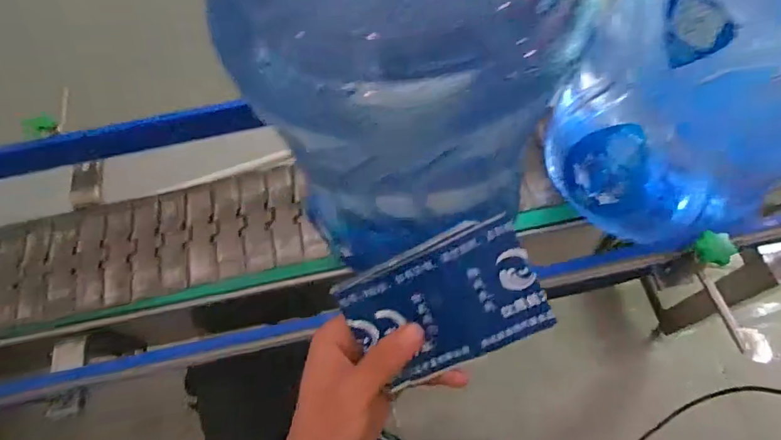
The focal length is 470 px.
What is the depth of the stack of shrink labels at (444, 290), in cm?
29.4
